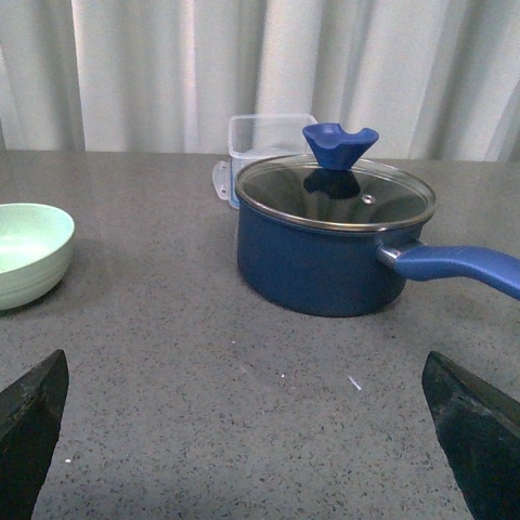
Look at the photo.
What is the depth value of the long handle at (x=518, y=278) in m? 0.247 m
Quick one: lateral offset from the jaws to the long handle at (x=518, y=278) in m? Right by 0.174 m
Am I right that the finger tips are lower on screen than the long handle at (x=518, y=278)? Yes
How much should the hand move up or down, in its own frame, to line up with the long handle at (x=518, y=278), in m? Down by 0.061 m
